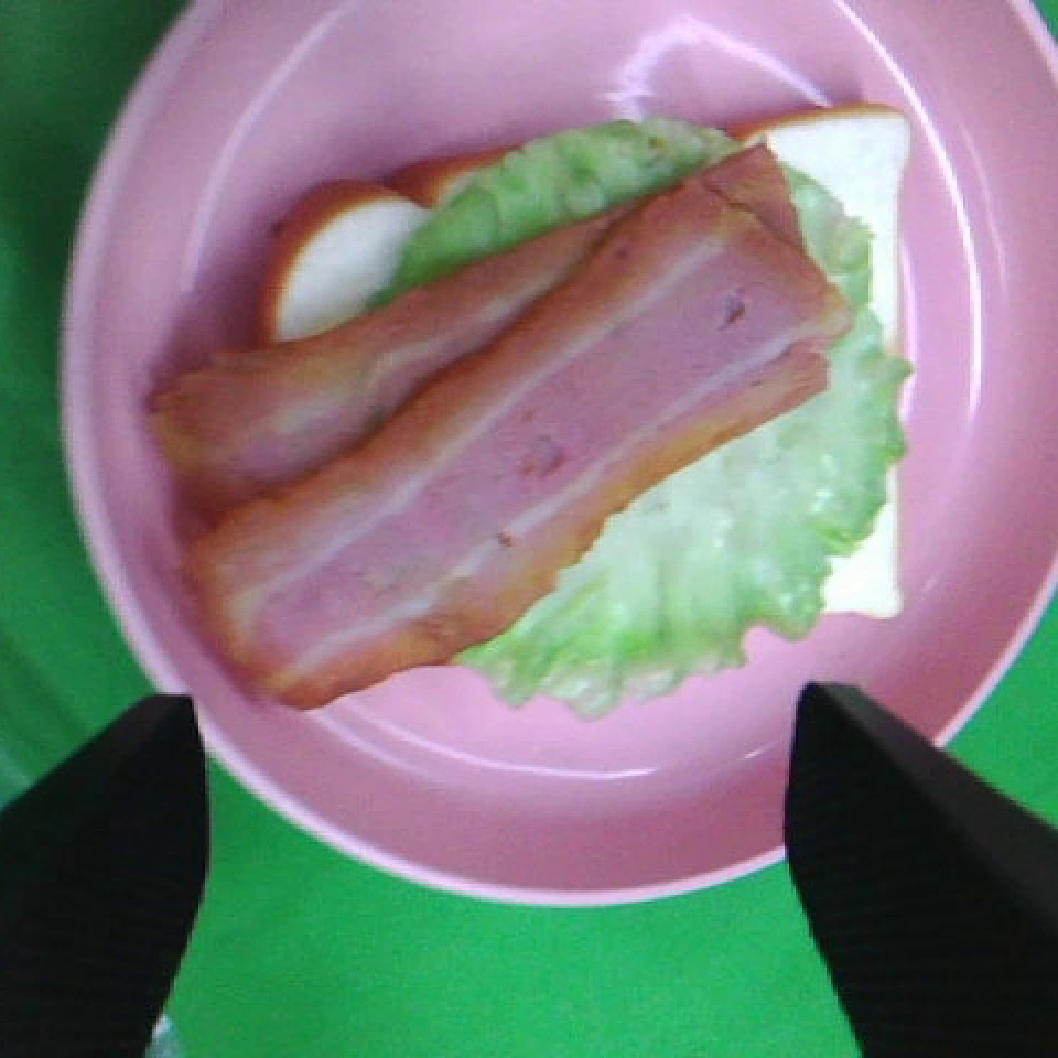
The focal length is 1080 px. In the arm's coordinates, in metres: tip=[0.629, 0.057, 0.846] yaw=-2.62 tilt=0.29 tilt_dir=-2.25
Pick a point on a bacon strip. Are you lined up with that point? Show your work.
Bacon strip: pixel (256, 419)
Where the gripper would land: (366, 546)
Gap right in the image ≈ -0.018 m
Gap up in the image ≈ 0.023 m
Image right, in the arm's axes = (cos(yaw), sin(yaw)) = (cos(-2.62), sin(-2.62)) = (-0.867, -0.498)
Image up, in the arm's axes = (-sin(yaw), cos(yaw)) = (0.498, -0.867)
Move = gap right × image right + gap up × image up = -0.018 × (-0.867, -0.498) + 0.023 × (0.498, -0.867) = (0.027, -0.011) m
Goal = tip + move = (0.629, 0.057) + (0.027, -0.011) = (0.656, 0.046) m
Length of the move = √(0.027² + (-0.011)²) = 0.029 m
Lined up (within 0.02 m)? 0.029 ≥ 0.02, so no
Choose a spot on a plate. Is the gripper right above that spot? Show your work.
Plate: pixel (457, 792)
Where the gripper would land: (366, 546)
Gap right in the image ≈ 0.022 m
Gap up in the image ≈ -0.061 m
Image right, in the arm's axes = (cos(yaw), sin(yaw)) = (cos(-2.62), sin(-2.62)) = (-0.867, -0.498)
Image up, in the arm's axes = (-sin(yaw), cos(yaw)) = (0.498, -0.867)
Move = gap right × image right + gap up × image up = 0.022 × (-0.867, -0.498) + (-0.061) × (0.498, -0.867) = (-0.049, 0.042) m
Goal = tip + move = (0.629, 0.057) + (-0.049, 0.042) = (0.580, 0.099) m
Length of the move = √((-0.049)² + 0.042²) = 0.065 m
Lined up (within 0.02 m)? 0.065 ≥ 0.02, so no
